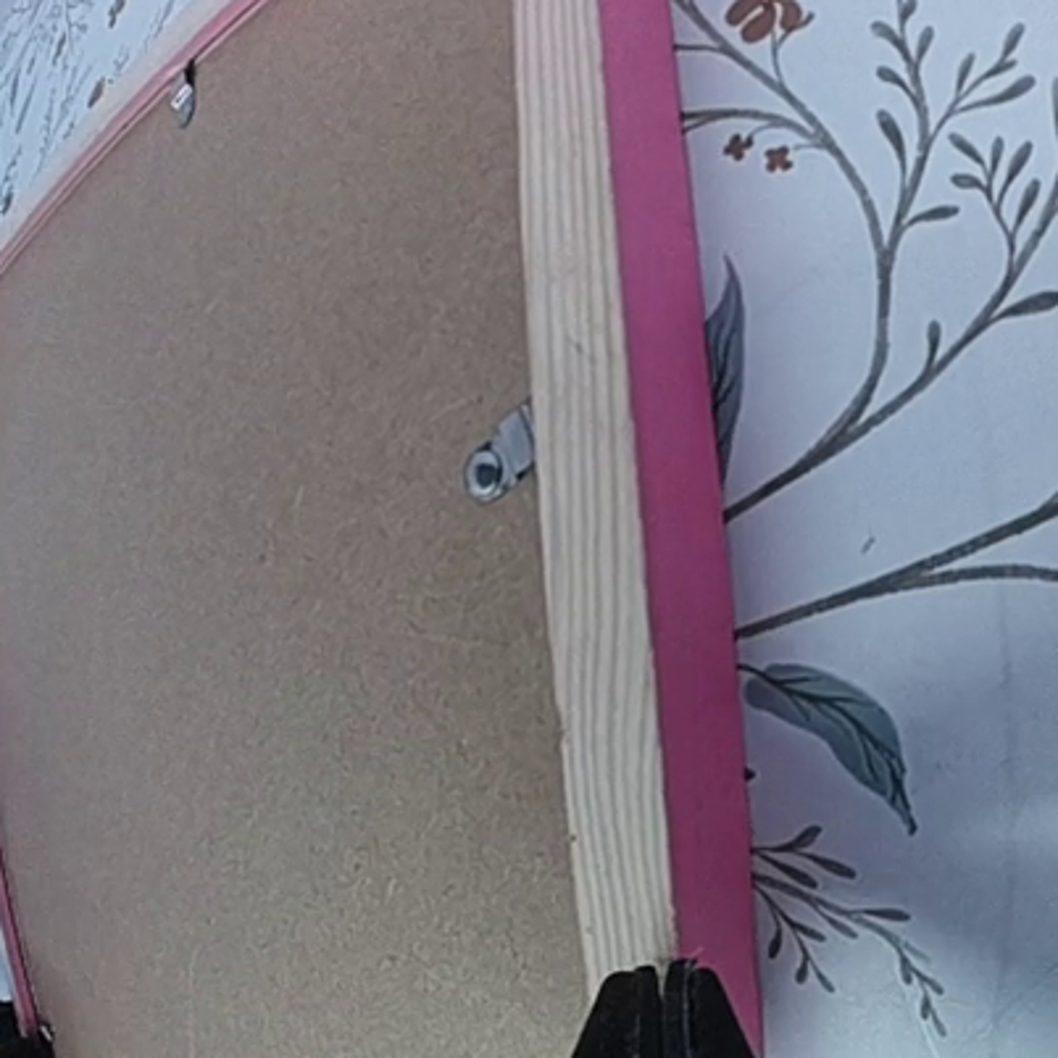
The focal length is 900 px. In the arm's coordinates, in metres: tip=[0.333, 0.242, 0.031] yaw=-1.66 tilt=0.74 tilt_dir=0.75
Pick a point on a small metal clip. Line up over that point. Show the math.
Small metal clip: at (498, 464)
Going straight down, the gripper lands at: (746, 942)
Error right in the picture ≈ -0.035 m
Error up in the picture ≈ 0.065 m
Picture right, in the arm's axes = (cos(yaw), sin(yaw)) = (cos(-1.66), sin(-1.66)) = (-0.089, -0.996)
Picture up, in the arm's axes = (-sin(yaw), cos(yaw)) = (0.996, -0.089)
Move = error right × picture right + error up × picture up = -0.035 × (-0.089, -0.996) + 0.065 × (0.996, -0.089) = (0.068, 0.029) m
Goal = tip + move = (0.333, 0.242) + (0.068, 0.029) = (0.401, 0.271) m
Distance to move = √(0.068² + 0.029²) = 0.074 m
Already lined up (within 0.02 m)? 0.074 ≥ 0.02, so no
